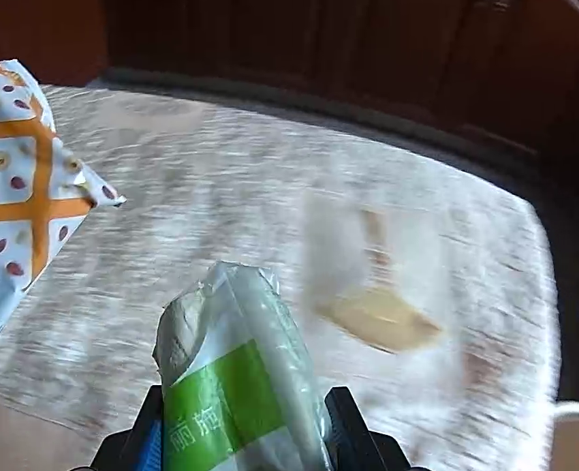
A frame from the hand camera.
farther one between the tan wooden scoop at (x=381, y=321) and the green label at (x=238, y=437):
The tan wooden scoop
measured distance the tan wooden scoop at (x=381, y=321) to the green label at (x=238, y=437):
16.4 cm
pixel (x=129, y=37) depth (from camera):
128.2 cm
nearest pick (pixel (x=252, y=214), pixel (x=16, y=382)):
Pixel (x=16, y=382)
